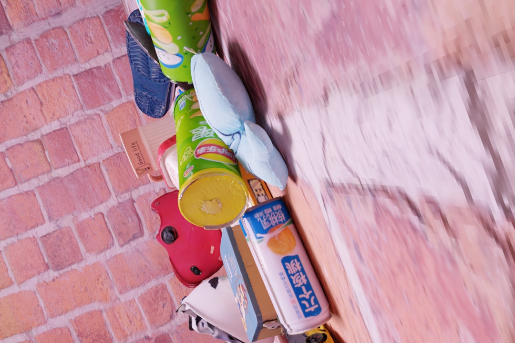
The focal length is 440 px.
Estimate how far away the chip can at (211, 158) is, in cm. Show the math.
Edges: (178, 95), (224, 227)
Physical span across the line of sight ≈ 16.7 cm
Span in the image = √((224 - 178)² + (227 - 95)²) = 140 px
Distance = focal length · physical span / span in the image = 440 · 16.7 / 140 = 52.5 cm
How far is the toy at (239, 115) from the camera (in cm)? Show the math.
Edges: (208, 52), (280, 189)
Physical span across the line of sight ≈ 15.4 cm
Span in the image = √((280 - 208)² + (189 - 52)²) = 155 px
Distance = focal length · physical span / span in the image = 440 · 15.4 / 155 = 43.7 cm
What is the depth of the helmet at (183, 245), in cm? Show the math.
Edges: (166, 192), (210, 276)
Physical span across the line of sight ≈ 22.3 cm
Span in the image = √((210 - 166)² + (276 - 192)²) = 95 px
Distance = focal length · physical span / span in the image = 440 · 22.3 / 95 = 103.3 cm
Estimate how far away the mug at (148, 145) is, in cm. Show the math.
Edges: (124, 148), (175, 128)
Physical span across the line of sight ≈ 9.7 cm
Span in the image = √((175 - 124)² + (148 - 128)²) = 55 px
Distance = focal length · physical span / span in the image = 440 · 9.7 / 55 = 77.6 cm
